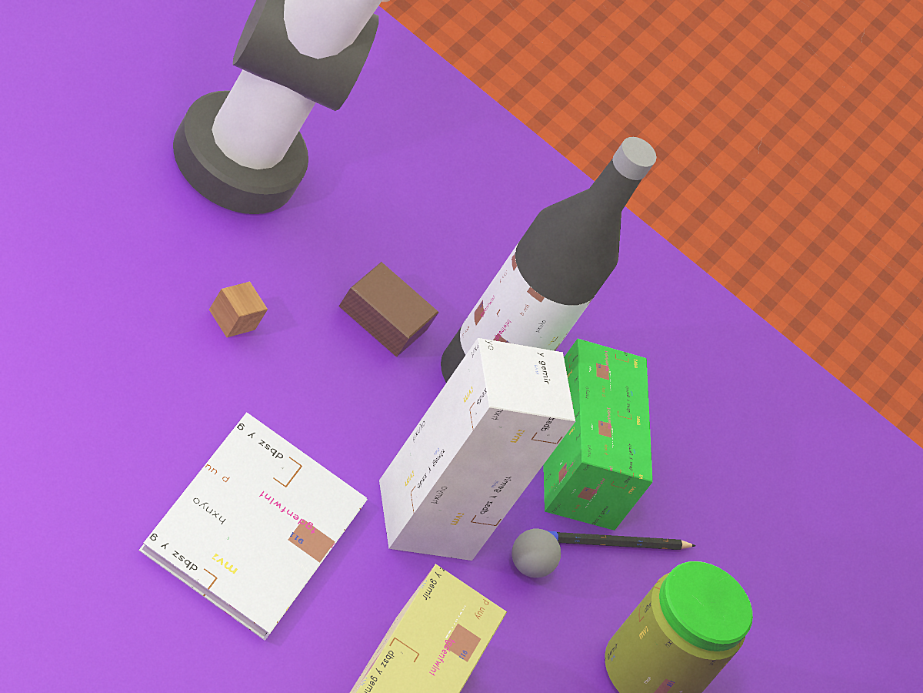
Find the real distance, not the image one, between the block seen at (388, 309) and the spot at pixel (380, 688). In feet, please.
roughly 1.4 feet
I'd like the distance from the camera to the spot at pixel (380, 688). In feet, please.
I'd say 8.9 feet.
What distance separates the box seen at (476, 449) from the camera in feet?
Somewhere near 9.2 feet.
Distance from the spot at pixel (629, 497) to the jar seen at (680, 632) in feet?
About 0.6 feet, straight-line.
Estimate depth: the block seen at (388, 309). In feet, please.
Approximately 9.9 feet.
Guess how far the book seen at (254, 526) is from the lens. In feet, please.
It's 9.3 feet away.
